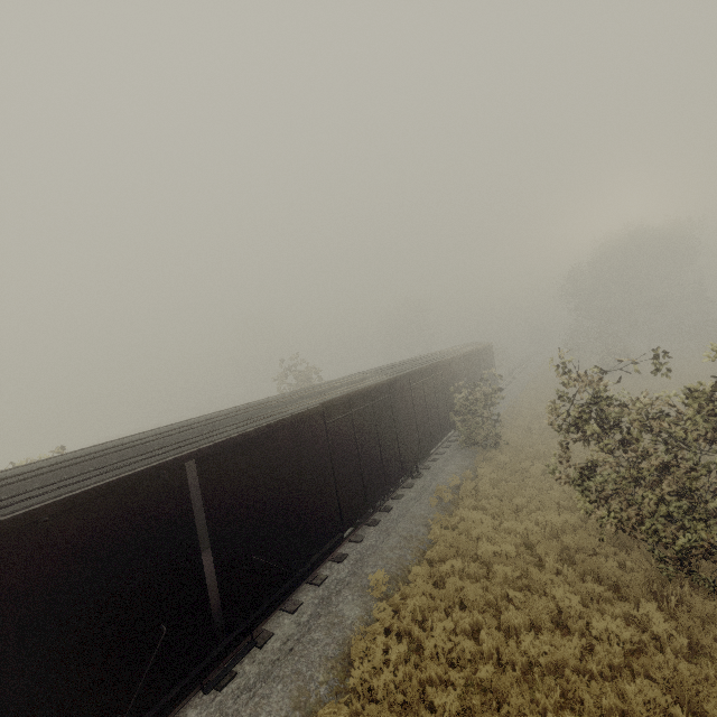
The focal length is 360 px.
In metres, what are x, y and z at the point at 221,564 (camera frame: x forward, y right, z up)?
(6.62, -2.53, -3.79)

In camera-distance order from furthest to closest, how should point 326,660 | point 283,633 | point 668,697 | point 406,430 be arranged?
point 406,430, point 283,633, point 326,660, point 668,697

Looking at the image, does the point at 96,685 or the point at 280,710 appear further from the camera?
the point at 280,710

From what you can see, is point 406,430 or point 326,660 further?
point 406,430

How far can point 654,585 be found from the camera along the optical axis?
26.0 ft

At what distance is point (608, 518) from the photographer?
8.25 meters

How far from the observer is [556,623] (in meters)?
8.00

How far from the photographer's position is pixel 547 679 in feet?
22.3

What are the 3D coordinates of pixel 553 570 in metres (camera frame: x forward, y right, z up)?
(9.14, 4.98, -5.41)

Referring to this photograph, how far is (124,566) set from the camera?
209 inches

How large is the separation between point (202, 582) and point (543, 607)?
7.28 meters

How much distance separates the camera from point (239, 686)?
22.9 feet

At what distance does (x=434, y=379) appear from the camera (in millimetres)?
17156

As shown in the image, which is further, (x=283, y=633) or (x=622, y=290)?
(x=622, y=290)

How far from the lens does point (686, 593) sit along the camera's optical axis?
25.6ft

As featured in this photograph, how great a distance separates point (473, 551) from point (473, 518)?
183 cm

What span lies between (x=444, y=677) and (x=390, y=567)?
3310mm

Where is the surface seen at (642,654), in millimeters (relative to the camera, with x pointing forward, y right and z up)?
(6461, 5118, -5340)

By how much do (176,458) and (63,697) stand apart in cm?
308

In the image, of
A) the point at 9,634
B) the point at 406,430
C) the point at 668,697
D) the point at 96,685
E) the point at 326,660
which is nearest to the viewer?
the point at 9,634

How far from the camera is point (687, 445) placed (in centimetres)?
744

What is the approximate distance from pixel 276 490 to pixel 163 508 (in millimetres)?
2539
